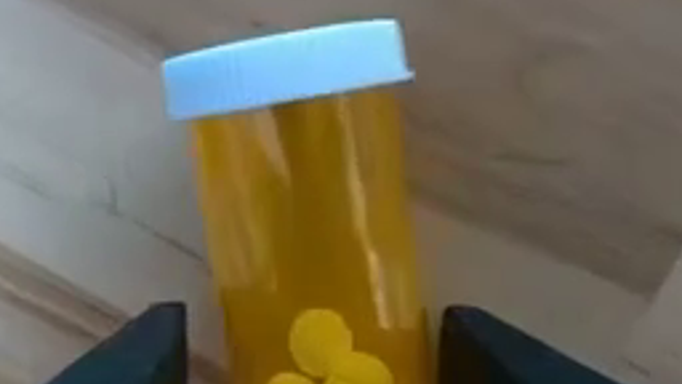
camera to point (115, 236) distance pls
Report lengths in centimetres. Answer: It's roughly 11.2 cm from the lens.
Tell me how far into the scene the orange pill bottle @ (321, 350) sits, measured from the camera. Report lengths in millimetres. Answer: Close to 91 mm.
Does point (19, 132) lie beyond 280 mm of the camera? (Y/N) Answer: N
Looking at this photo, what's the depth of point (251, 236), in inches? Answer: Estimated at 3.6 in.
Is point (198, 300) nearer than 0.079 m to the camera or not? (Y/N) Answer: N
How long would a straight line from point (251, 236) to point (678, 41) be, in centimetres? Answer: About 5.6 cm.
